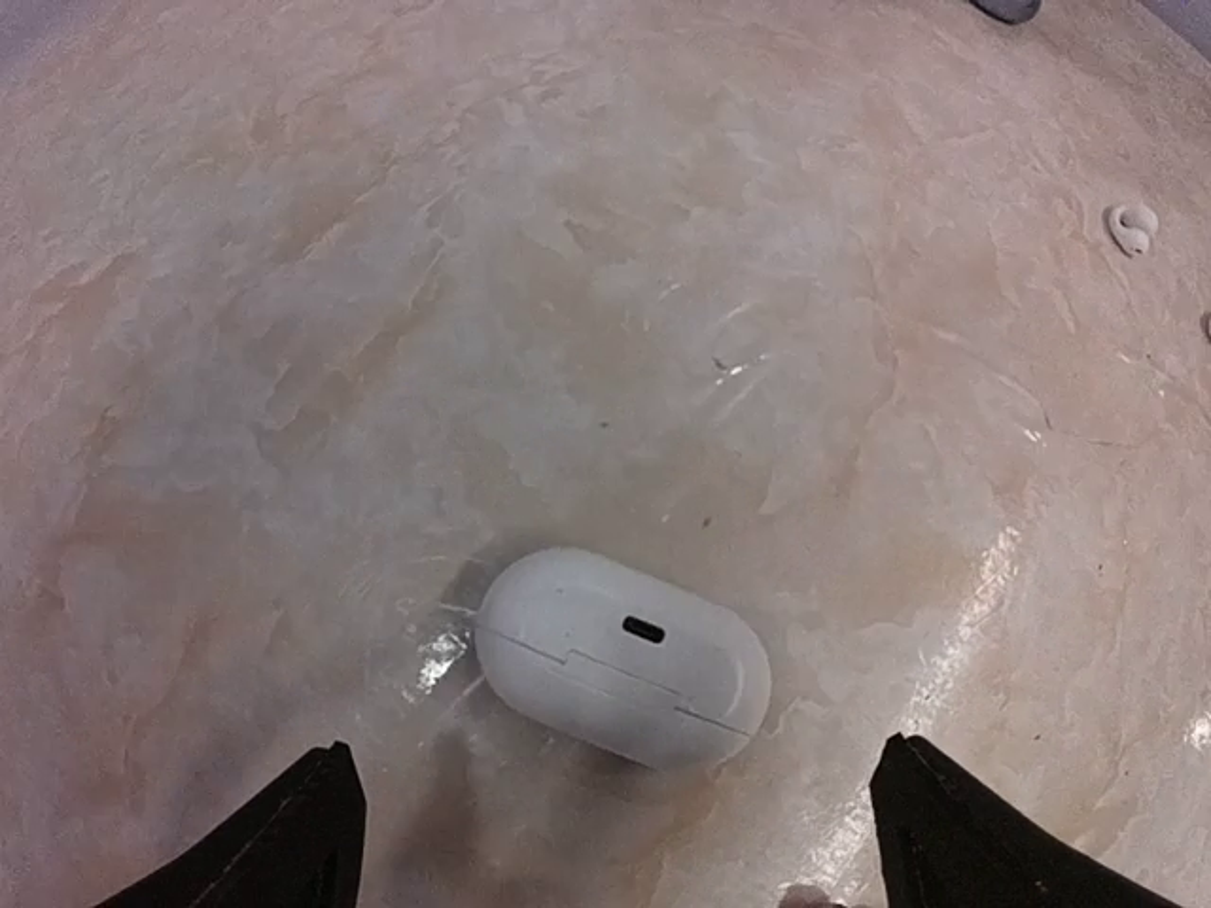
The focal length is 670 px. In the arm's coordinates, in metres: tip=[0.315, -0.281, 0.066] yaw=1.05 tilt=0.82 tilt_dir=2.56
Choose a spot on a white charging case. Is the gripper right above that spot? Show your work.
White charging case: at (608, 653)
Going straight down, the gripper lands at: (600, 754)
Gap right in the image ≈ 0.001 m
Gap up in the image ≈ 0.022 m
Image right, in the arm's axes = (cos(yaw), sin(yaw)) = (cos(1.05), sin(1.05)) = (0.498, 0.867)
Image up, in the arm's axes = (-sin(yaw), cos(yaw)) = (-0.867, 0.498)
Move = gap right × image right + gap up × image up = 0.001 × (0.498, 0.867) + 0.022 × (-0.867, 0.498) = (-0.019, 0.012) m
Goal = tip + move = (0.315, -0.281) + (-0.019, 0.012) = (0.296, -0.269) m
Length of the move = √((-0.019)² + 0.012²) = 0.022 m
Lined up (within 0.02 m)? 0.022 ≥ 0.02, so no
